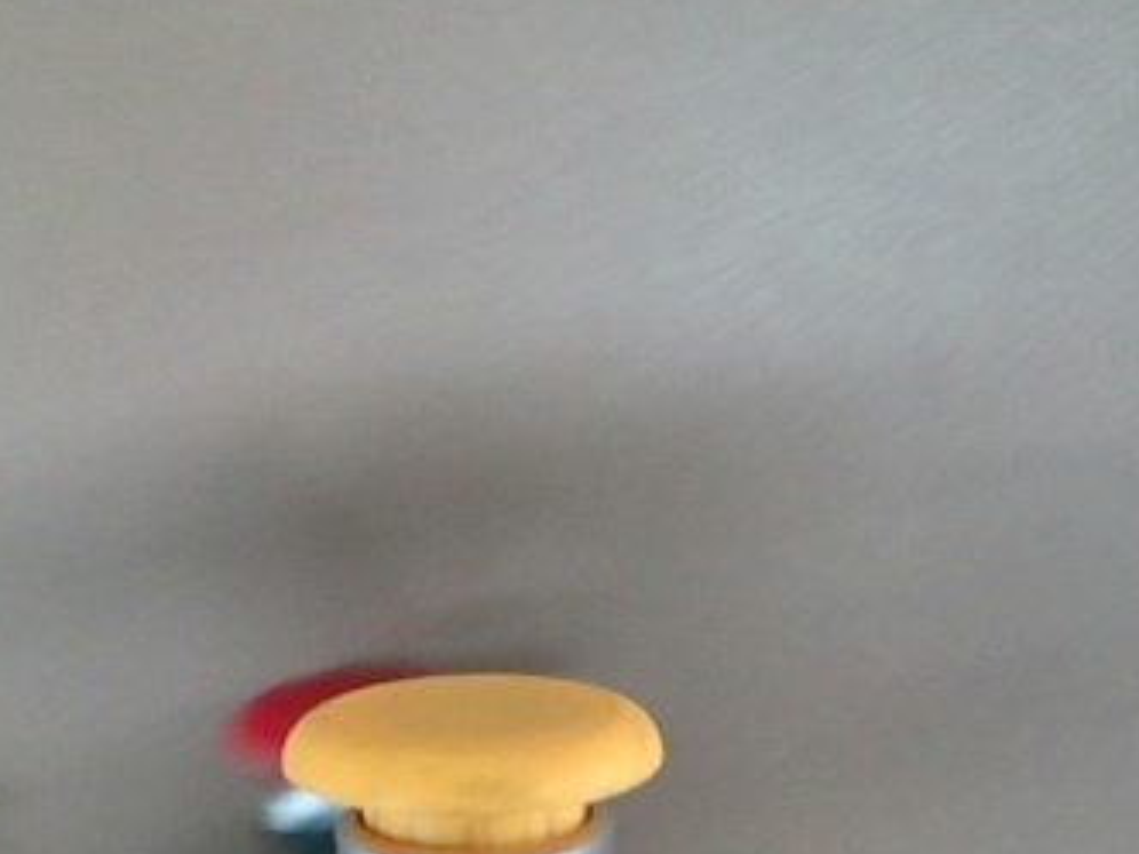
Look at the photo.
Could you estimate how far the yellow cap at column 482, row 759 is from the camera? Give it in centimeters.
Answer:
Roughly 13.6 centimeters from the viewpoint.
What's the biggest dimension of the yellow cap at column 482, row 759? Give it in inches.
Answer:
I make the yellow cap at column 482, row 759 about 1.5 inches.
